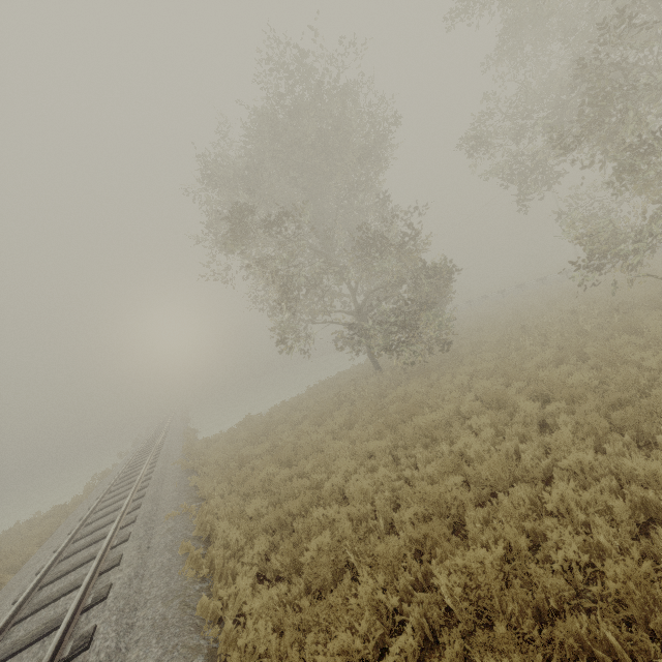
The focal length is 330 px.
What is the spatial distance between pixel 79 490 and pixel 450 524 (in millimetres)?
31954

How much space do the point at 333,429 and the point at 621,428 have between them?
8.70 metres

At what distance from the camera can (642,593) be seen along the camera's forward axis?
323 centimetres

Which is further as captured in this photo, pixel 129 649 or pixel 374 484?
pixel 374 484

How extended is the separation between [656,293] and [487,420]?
10.5 metres

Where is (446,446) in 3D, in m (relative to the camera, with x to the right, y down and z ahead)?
(2.63, 2.63, 7.56)

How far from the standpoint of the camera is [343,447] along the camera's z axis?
10375 mm

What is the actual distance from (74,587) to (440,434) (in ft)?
29.6

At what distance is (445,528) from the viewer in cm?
475

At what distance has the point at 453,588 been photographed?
400 cm

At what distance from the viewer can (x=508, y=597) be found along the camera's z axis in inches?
146

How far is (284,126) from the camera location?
16.4 meters

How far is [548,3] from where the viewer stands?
42.4ft

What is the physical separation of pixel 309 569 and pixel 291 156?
55.4 feet

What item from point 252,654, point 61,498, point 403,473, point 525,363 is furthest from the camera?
point 61,498

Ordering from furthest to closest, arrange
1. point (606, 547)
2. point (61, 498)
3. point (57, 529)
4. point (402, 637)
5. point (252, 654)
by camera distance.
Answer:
1. point (61, 498)
2. point (57, 529)
3. point (252, 654)
4. point (606, 547)
5. point (402, 637)

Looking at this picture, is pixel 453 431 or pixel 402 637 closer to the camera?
pixel 402 637

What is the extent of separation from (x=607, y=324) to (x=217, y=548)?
14277 mm

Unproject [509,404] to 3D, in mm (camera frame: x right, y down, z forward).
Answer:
(4692, 1945, 8703)

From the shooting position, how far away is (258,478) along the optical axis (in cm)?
953

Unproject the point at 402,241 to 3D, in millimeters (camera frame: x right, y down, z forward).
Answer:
(3297, -4103, 15180)
